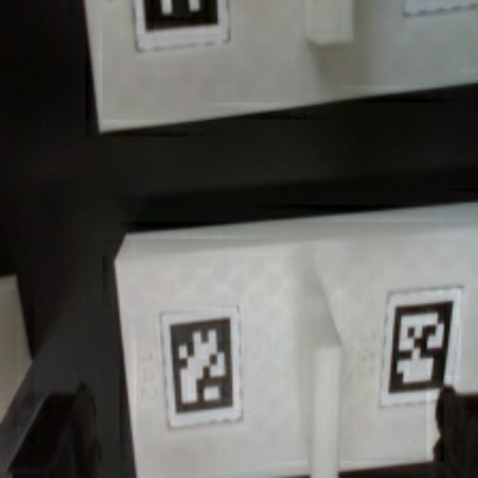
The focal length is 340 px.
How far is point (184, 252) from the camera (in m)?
0.106
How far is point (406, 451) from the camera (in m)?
0.126
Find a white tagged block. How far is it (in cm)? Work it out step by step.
Location: (421, 329)
Endpoints: (384, 343), (454, 349)
Size in pixels = √((454 - 384)² + (349 - 343)²) = 70 px
True size ≈ 2.5 cm
Depth = focal length × true size / size in pixels = 340 × 2.5 / 70 = 12.1 cm
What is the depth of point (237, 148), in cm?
11.2
